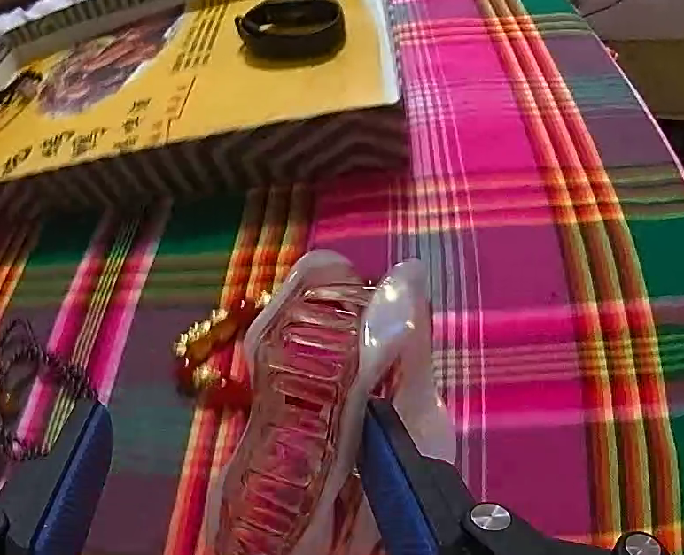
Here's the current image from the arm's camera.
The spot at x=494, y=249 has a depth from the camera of 199 millimetres.
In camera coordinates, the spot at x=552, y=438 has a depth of 153 millimetres.
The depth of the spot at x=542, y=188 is 213 millimetres.
